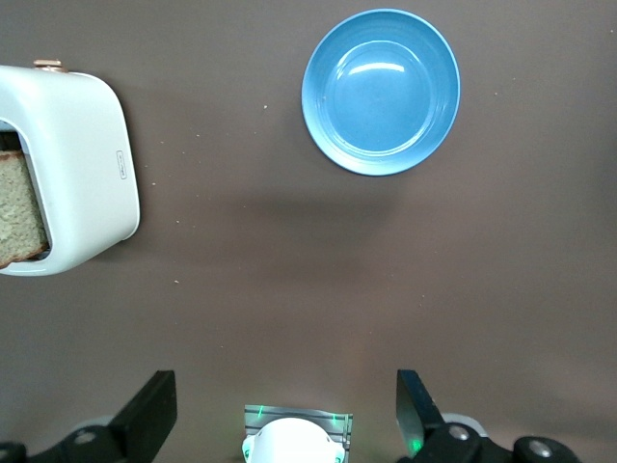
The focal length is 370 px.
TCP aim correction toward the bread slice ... left 295 millimeters, then up 47 millimeters
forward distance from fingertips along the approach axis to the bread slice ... 230 millimeters
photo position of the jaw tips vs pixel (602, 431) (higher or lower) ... higher
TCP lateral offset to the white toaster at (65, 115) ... left 256 millimeters
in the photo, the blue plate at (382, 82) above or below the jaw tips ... above
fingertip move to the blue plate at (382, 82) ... right 101 millimeters, then up 232 millimeters, then forward 339 millimeters
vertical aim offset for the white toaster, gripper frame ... up 170 millimeters
